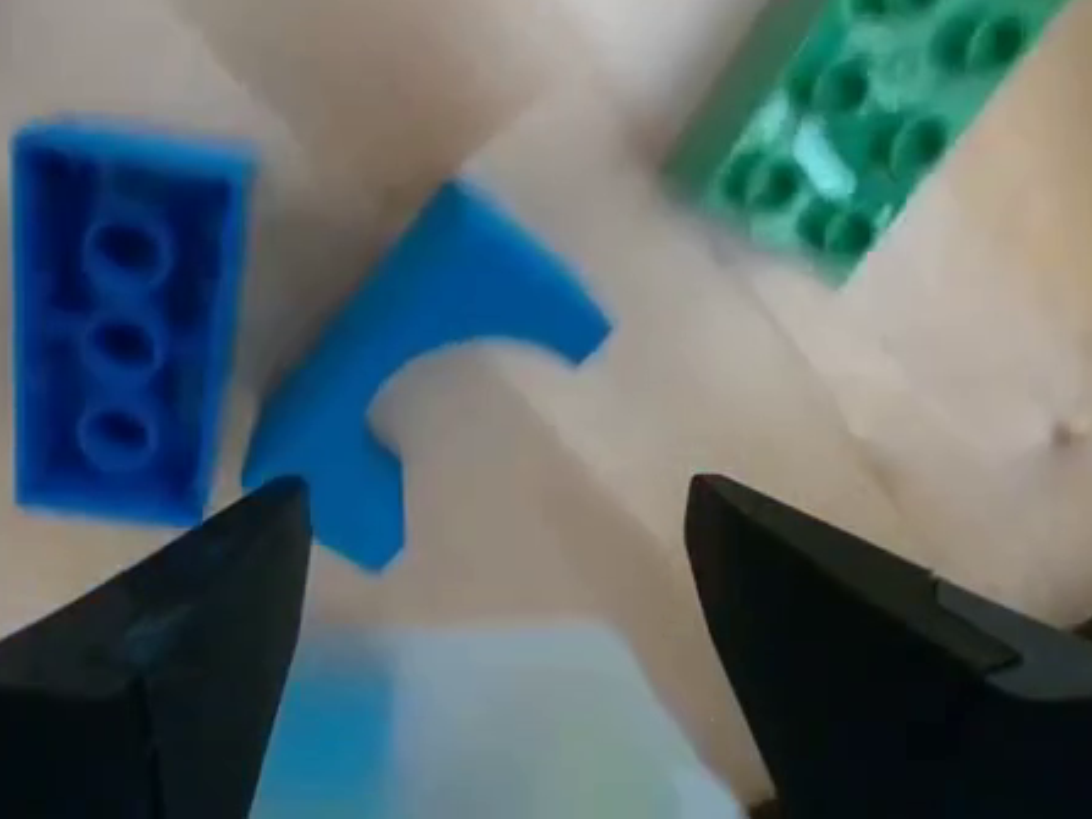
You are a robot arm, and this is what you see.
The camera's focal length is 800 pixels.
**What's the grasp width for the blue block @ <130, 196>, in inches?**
1.3

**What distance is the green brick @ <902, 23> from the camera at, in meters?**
0.115

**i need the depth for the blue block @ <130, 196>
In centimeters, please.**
12.0

